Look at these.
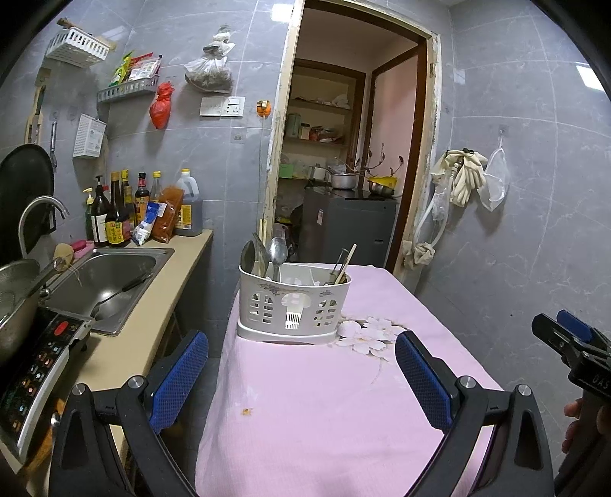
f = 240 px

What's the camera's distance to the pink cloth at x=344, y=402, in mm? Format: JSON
{"estimate_mm": 300}
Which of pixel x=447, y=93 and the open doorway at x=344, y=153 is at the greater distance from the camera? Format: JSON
{"estimate": "open doorway at x=344, y=153"}
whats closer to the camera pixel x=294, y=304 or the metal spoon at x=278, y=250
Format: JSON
{"estimate": "pixel x=294, y=304"}
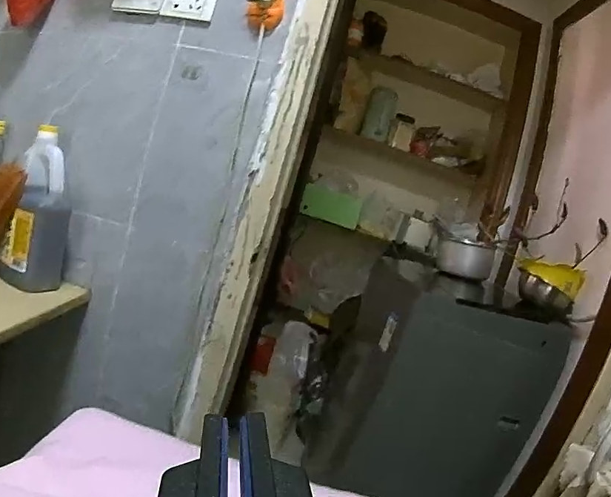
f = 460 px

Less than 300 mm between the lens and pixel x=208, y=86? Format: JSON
{"estimate": false}
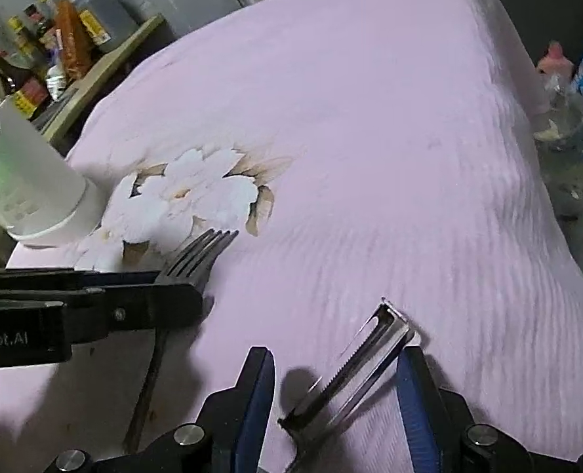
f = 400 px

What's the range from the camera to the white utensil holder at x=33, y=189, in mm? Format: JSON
{"estimate_mm": 271}
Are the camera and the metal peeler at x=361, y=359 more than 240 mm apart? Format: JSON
{"estimate": false}
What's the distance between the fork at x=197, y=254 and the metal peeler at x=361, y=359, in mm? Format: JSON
{"estimate_mm": 110}
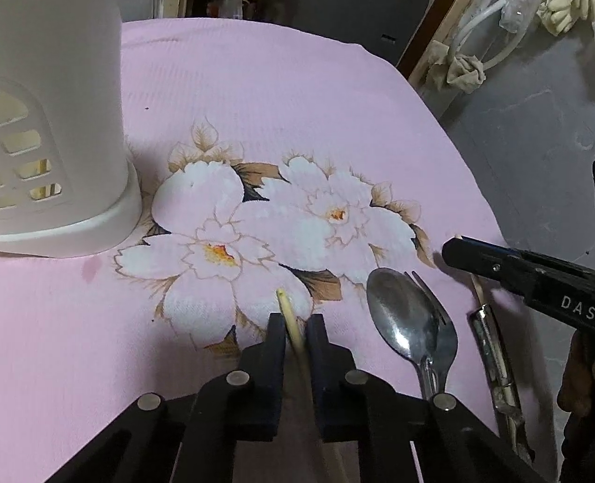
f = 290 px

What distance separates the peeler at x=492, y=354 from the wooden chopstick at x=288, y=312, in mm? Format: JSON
{"estimate_mm": 129}
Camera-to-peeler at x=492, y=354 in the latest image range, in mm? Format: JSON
{"estimate_mm": 136}
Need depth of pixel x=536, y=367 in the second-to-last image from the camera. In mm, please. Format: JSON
{"estimate_mm": 110}
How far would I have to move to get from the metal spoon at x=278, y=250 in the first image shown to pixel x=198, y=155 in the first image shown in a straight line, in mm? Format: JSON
{"estimate_mm": 633}
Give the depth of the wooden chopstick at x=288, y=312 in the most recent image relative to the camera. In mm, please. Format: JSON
{"estimate_mm": 123}
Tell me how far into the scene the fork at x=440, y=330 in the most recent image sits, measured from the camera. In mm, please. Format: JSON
{"estimate_mm": 136}
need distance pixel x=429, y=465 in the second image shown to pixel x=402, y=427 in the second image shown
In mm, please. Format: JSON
{"estimate_mm": 155}
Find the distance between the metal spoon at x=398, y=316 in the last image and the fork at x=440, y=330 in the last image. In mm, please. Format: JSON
{"estimate_mm": 27}
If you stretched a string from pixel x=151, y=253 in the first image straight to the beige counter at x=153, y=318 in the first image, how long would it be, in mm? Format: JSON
{"estimate_mm": 347}
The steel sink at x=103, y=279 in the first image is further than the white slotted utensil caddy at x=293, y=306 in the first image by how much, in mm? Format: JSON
{"estimate_mm": 223}
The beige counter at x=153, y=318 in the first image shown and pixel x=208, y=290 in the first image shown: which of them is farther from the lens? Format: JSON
{"estimate": "pixel x=208, y=290 in the first image shown"}
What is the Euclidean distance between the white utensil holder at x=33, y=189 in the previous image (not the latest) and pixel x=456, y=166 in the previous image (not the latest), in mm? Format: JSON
{"estimate_mm": 297}
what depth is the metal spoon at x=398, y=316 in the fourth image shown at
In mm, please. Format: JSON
{"estimate_mm": 138}
